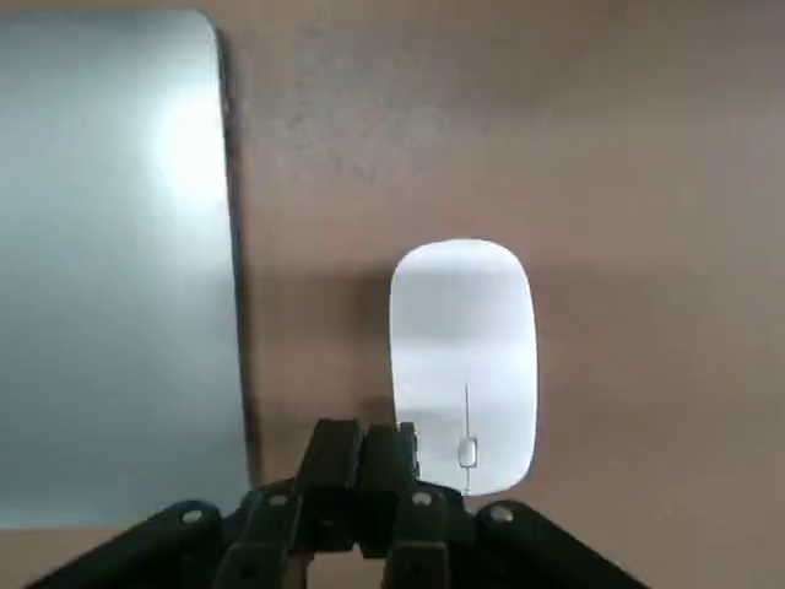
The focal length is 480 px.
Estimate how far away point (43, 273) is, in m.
0.20
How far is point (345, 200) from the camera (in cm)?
19.8
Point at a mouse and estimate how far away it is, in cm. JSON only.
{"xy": [463, 363], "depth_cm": 19.4}
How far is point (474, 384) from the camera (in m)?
0.20
